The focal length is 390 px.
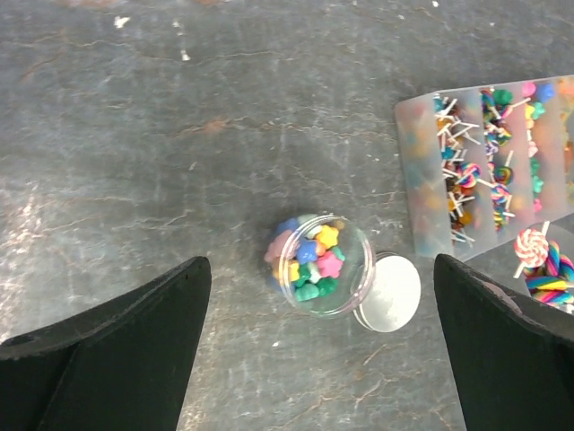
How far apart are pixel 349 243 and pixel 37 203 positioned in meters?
0.24

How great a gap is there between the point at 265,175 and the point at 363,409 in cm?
26.9

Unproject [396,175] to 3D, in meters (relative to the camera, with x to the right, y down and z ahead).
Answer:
(0.118, -0.043, 0.407)

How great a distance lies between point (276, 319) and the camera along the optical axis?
1.171 feet

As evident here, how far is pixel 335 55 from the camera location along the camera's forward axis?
0.37m

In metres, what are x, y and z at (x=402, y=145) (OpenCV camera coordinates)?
(0.122, -0.074, 0.398)

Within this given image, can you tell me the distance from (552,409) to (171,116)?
30.1 centimetres

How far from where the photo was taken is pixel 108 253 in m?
0.30

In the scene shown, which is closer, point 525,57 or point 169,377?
point 169,377

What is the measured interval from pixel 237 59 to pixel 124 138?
0.11 metres

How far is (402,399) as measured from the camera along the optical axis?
0.43m

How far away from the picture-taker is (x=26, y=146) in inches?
10.79

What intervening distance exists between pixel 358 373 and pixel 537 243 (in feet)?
0.77

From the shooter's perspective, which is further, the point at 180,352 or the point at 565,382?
the point at 180,352

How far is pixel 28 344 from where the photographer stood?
0.08m

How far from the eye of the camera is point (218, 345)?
33.6cm

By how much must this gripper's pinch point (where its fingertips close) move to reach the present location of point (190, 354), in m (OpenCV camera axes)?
(-0.045, 0.027, -0.018)

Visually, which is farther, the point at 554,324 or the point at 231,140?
the point at 231,140

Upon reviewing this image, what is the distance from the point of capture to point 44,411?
6.6 cm

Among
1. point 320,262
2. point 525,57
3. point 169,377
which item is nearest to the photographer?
point 169,377

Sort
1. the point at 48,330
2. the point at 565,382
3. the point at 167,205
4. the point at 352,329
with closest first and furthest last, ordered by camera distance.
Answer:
the point at 565,382 → the point at 48,330 → the point at 167,205 → the point at 352,329

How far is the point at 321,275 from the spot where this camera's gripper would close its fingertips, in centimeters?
19.2

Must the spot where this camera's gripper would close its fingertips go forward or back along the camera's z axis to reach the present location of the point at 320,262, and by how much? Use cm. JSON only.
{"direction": "forward", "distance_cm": 18.7}

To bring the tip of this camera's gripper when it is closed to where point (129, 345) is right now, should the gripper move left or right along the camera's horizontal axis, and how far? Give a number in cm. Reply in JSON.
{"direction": "left", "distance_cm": 4.9}

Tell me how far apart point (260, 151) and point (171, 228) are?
9.8cm

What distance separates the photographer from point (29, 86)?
0.895 feet

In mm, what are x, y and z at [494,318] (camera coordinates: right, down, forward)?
(51, 25, 91)
